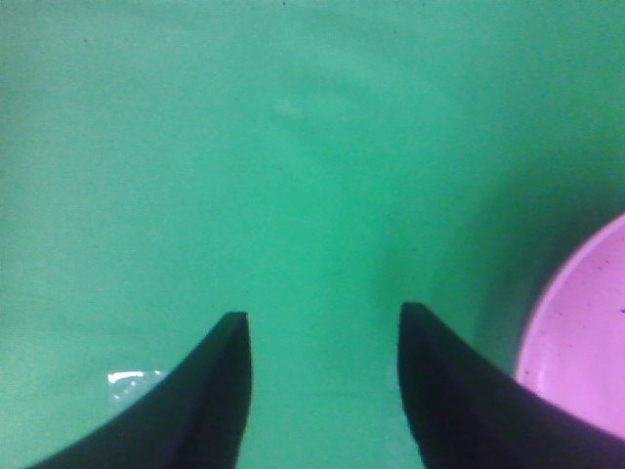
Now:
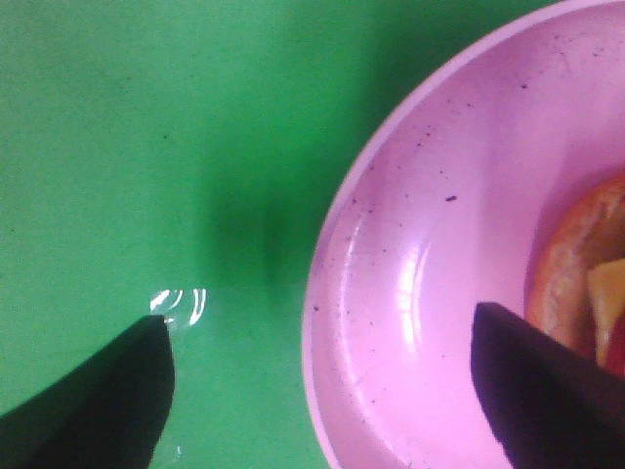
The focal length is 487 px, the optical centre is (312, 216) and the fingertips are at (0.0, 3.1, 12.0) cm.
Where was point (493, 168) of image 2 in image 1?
out of view
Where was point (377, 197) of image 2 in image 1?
[566, 305]
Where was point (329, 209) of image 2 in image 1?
[532, 308]
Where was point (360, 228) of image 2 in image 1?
[553, 324]
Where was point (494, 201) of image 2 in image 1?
out of view
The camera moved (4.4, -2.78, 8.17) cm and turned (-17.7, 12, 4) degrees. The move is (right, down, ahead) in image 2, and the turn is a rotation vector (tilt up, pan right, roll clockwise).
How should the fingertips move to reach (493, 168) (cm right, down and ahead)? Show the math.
In image 1: out of view, so can't triangulate
Depth: about 16.5 cm
Right of the camera = (x - centre x) * depth / focal length = (493 - 312) * 16.5 / 487 = 6.1 cm
Down from the camera = (y - centre y) * depth / focal length = (168 - 216) * 16.5 / 487 = -1.6 cm
From the fingertips = (right, down, depth) - fingertips = (6.1, -1.6, 16.5) - (0.0, 3.1, 12.0) = (6.1, -4.7, 4.5) cm
Would closing now pinch that exact spot? no
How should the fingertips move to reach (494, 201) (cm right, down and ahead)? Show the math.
In image 1: out of view, so can't triangulate
Depth: about 16.8 cm
Right of the camera = (x - centre x) * depth / focal length = (494 - 312) * 16.8 / 487 = 6.3 cm
Down from the camera = (y - centre y) * depth / focal length = (201 - 216) * 16.8 / 487 = -0.5 cm
From the fingertips = (right, down, depth) - fingertips = (6.3, -0.5, 16.8) - (0.0, 3.1, 12.0) = (6.3, -3.6, 4.8) cm
Would closing now pinch that exact spot? no
